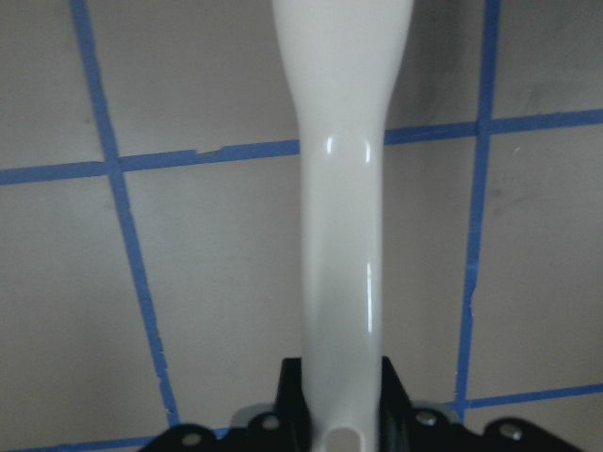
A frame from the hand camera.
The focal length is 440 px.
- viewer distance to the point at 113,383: 0.347 m
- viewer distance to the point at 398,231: 0.315 m
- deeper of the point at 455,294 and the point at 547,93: the point at 455,294
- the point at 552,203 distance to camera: 0.315 m
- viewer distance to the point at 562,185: 0.311 m
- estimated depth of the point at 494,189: 0.308 m
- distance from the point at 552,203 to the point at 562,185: 0.014 m
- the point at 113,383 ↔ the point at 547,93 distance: 0.384 m
